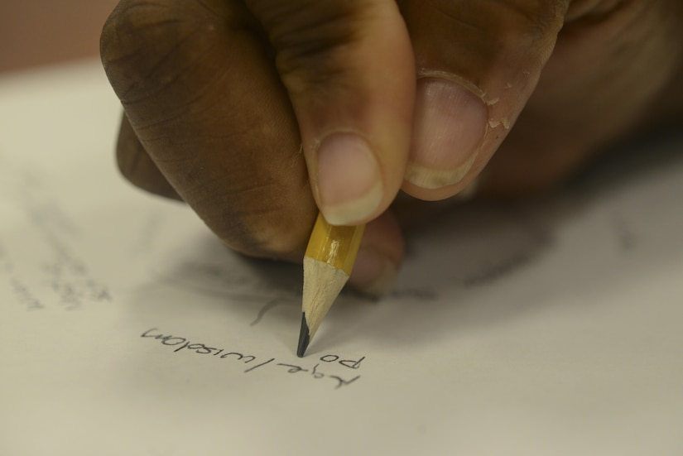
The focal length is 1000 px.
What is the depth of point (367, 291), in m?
0.151
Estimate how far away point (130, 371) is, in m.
0.129
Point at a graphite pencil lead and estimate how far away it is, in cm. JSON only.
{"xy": [303, 337], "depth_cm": 13.3}
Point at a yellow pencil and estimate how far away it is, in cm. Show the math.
Position in the image: (326, 273)
Edge pixels: (300, 356), (339, 227)
Size in pixels = √((339 - 300)² + (356 - 227)²) = 135 px
Physical size ≈ 1.8 cm
Distance from the camera = focal length × physical size / size in pixels = 1000 × 1.8 / 135 = 13.3 cm
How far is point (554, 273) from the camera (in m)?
0.159
